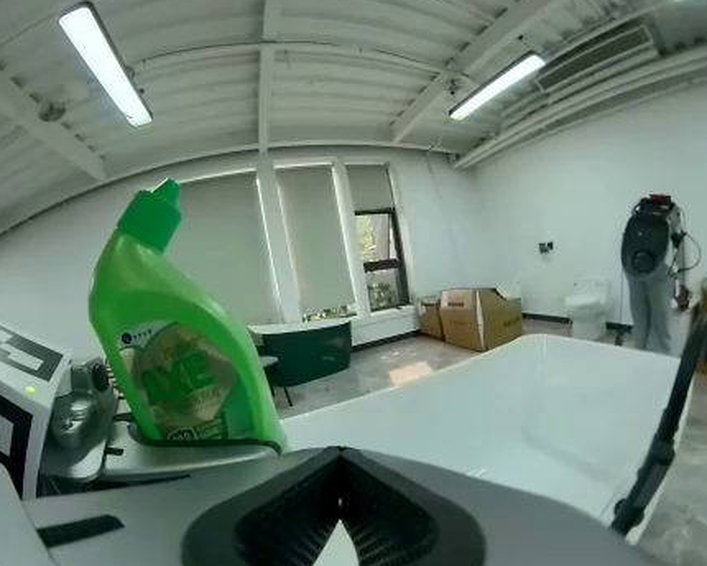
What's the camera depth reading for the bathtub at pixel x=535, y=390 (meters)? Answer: 0.9
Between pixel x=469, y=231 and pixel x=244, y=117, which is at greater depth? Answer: pixel x=469, y=231
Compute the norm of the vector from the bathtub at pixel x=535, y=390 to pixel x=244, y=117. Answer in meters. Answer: 3.3
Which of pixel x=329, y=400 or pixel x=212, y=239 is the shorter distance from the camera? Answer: pixel x=329, y=400
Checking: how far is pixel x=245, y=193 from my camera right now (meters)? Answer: 2.9
